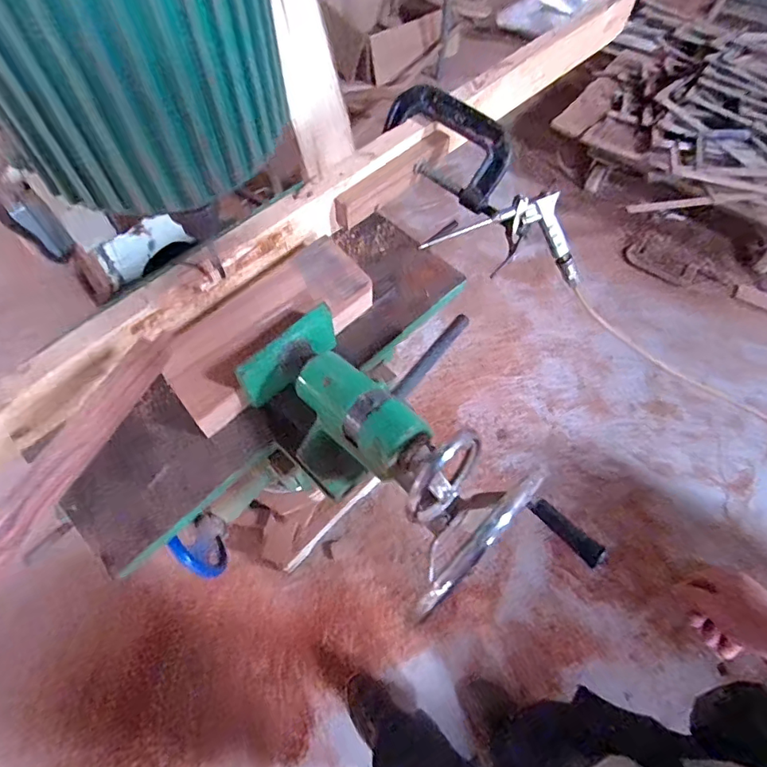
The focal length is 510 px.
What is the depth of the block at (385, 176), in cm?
69.0
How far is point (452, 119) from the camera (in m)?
0.672
